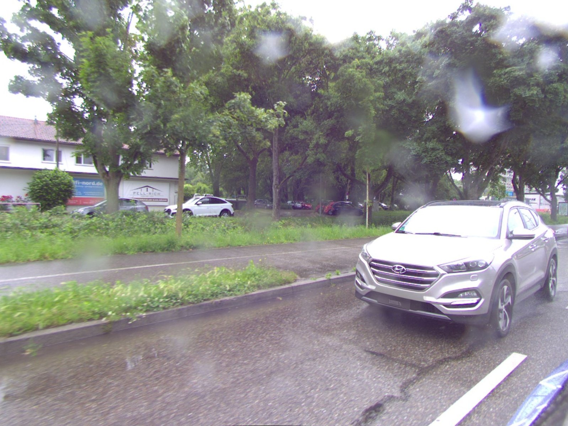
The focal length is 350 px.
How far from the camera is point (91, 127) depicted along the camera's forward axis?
16404mm

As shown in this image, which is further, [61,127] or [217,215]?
[217,215]

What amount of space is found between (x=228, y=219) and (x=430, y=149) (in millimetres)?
12034

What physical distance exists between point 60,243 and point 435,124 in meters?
20.3

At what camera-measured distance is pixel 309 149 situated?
2343 cm

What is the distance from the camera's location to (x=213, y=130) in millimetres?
8243

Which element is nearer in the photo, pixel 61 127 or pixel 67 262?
pixel 67 262

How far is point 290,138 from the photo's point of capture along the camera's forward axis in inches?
916

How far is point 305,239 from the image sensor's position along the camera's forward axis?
40.9ft

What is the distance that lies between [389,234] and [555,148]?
2807 cm

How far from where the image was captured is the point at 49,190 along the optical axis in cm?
2299

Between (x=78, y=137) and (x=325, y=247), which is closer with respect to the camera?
(x=325, y=247)

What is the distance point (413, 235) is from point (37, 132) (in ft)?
127

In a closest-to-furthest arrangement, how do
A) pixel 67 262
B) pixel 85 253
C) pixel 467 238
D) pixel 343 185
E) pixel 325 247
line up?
pixel 467 238
pixel 67 262
pixel 85 253
pixel 325 247
pixel 343 185

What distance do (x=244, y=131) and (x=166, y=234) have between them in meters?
3.39

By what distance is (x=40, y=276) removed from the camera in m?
5.97

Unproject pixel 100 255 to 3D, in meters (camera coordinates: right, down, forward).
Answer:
(-4.31, 0.95, 8.10)

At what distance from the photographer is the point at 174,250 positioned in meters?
9.18

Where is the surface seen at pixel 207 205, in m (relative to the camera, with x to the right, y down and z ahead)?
(-4.89, -0.44, 22.13)

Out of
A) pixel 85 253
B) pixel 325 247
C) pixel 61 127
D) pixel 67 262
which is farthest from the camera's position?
pixel 61 127

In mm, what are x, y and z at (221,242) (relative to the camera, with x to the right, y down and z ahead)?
(-1911, 862, 10636)

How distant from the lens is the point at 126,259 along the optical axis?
782cm

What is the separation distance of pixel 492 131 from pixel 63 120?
2355 cm
